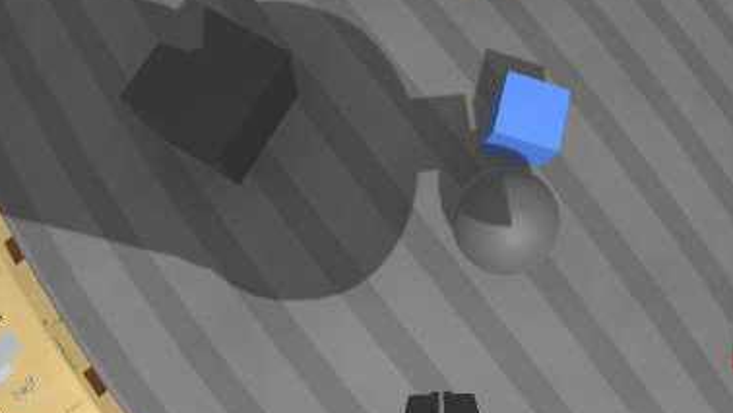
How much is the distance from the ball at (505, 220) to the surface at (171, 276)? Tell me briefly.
Estimated: 128 millimeters.

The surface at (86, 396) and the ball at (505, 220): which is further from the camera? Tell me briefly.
It would be the surface at (86, 396).

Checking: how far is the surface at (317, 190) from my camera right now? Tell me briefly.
I'd say 244 millimeters.

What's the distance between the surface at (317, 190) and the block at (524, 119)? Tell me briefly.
I'd say 84 millimeters.

